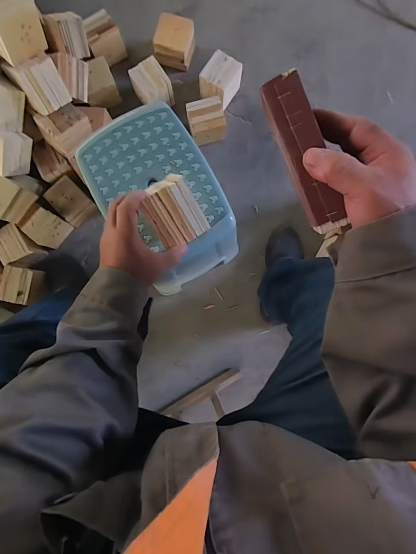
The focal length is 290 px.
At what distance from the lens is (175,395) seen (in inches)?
31.49

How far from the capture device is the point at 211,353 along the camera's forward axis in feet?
2.675

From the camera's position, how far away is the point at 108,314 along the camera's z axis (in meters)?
0.374

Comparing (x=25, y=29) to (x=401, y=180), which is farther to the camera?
(x=25, y=29)

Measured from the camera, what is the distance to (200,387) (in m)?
0.804

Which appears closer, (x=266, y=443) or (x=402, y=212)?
(x=402, y=212)

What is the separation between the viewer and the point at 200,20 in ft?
2.955

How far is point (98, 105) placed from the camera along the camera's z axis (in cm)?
83.4

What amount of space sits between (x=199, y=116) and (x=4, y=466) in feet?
2.701

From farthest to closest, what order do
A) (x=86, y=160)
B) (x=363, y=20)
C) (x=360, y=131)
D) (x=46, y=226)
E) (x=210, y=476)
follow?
1. (x=363, y=20)
2. (x=46, y=226)
3. (x=86, y=160)
4. (x=360, y=131)
5. (x=210, y=476)

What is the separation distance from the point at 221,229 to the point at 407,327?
0.365 m

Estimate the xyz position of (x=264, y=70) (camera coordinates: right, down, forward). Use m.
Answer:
(0.172, -0.633, 0.885)

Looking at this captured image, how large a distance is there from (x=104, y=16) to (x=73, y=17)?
98 mm

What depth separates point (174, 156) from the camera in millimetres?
556

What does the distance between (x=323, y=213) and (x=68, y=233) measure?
2.559 feet

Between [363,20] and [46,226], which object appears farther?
[363,20]

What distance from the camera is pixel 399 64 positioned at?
0.869m

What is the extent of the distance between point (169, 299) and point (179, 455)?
587 mm

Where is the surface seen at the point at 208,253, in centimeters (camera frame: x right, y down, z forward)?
(0.0, -4.9, 61.1)

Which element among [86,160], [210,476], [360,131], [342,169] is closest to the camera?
[210,476]

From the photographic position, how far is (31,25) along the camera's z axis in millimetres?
613

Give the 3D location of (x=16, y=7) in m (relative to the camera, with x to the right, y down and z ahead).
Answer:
(-0.382, -0.538, 0.576)

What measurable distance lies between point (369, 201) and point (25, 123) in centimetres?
83.5
